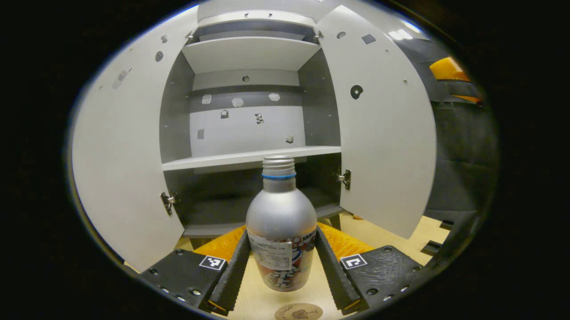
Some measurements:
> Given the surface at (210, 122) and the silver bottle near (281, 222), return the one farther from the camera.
surface at (210, 122)
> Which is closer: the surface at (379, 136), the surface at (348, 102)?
surface at (379, 136)
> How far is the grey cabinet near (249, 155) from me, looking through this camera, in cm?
28.2
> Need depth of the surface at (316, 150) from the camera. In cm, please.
32.6
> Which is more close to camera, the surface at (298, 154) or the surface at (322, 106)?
surface at (298, 154)
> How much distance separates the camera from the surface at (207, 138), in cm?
49.4
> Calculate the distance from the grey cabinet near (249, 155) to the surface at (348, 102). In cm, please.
27.4
